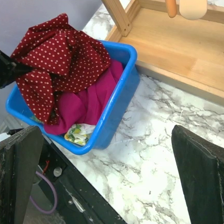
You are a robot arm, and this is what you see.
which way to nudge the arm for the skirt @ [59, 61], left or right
left
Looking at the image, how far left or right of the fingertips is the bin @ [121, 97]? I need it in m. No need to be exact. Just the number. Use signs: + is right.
0.03
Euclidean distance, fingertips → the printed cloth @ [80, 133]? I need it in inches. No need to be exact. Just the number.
18
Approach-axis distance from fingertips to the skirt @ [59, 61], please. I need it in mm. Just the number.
329
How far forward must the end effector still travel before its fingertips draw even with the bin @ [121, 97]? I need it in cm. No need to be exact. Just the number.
31
